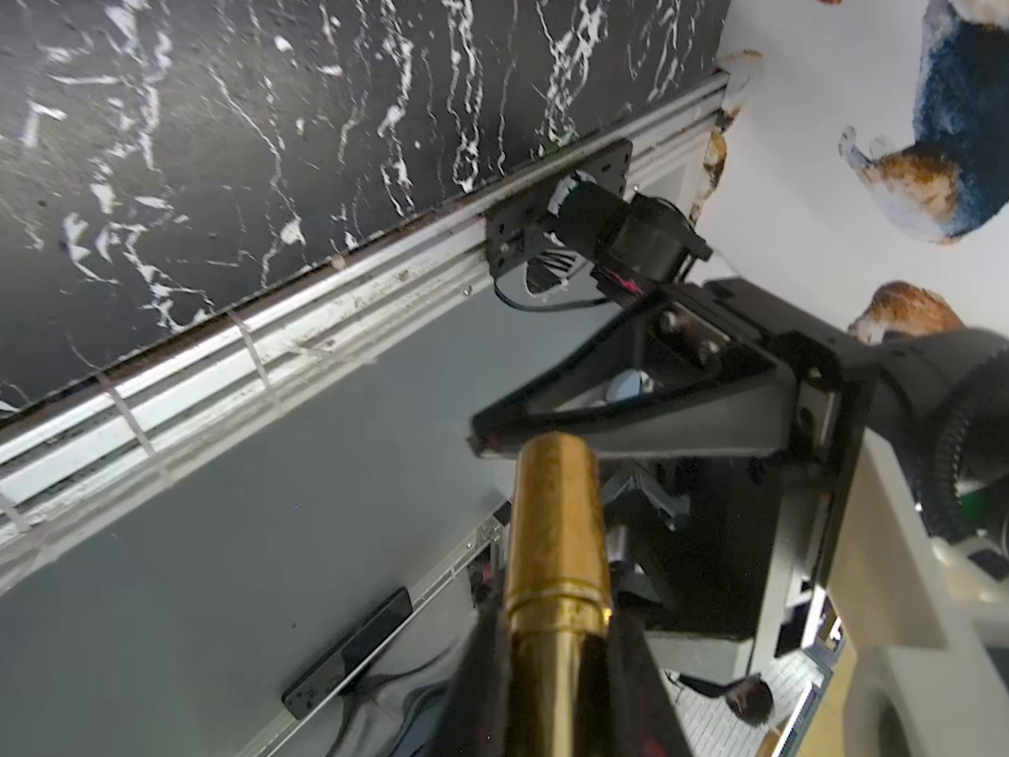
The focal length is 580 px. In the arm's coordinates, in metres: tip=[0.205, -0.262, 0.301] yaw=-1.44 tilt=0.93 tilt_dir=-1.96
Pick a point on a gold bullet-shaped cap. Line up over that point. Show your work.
Gold bullet-shaped cap: at (549, 667)
Going straight down, the gripper lands at: (508, 585)
Error right in the picture ≈ -0.005 m, after correcting for the viewing angle (in raw pixels, the point is right of the landing spot)
Error up in the picture ≈ 0.008 m, after correcting for the viewing angle (in raw pixels, the point is below the landing spot)
Picture right, in the arm's axes = (cos(yaw), sin(yaw)) = (cos(-1.44), sin(-1.44)) = (0.130, -0.991)
Picture up, in the arm's axes = (-sin(yaw), cos(yaw)) = (0.991, 0.130)
Move = error right × picture right + error up × picture up = -0.005 × (0.130, -0.991) + 0.008 × (0.991, 0.130) = (0.007, 0.006) m
New position = tip + move = (0.205, -0.262) + (0.007, 0.006) = (0.212, -0.256) m
Length of the move = √(0.007² + 0.006²) = 0.009 m
Lined up before the move (within 0.02 m)? 0.009 < 0.02, so yes
